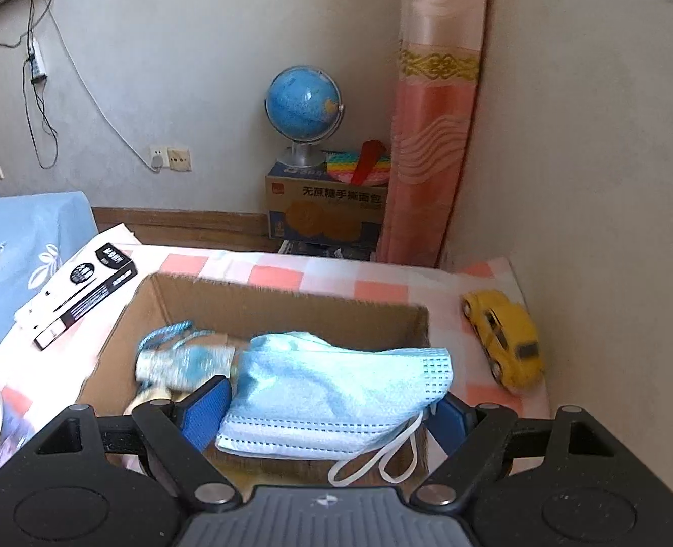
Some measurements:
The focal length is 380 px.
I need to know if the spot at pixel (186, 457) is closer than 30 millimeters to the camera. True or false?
False

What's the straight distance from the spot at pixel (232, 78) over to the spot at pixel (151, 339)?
1003 millimeters

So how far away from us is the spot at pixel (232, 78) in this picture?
1019 millimeters

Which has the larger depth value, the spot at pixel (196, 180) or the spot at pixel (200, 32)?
The spot at pixel (196, 180)

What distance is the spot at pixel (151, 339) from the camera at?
279 millimeters

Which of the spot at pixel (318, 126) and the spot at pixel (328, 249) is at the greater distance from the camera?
The spot at pixel (328, 249)

